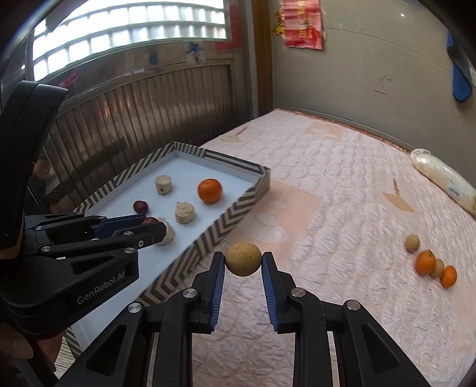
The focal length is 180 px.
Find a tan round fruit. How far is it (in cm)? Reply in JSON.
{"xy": [243, 258], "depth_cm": 11.2}
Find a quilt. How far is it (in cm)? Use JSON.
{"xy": [342, 208], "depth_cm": 23.5}
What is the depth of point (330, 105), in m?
0.592
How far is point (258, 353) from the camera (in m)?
0.121
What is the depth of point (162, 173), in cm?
32.2
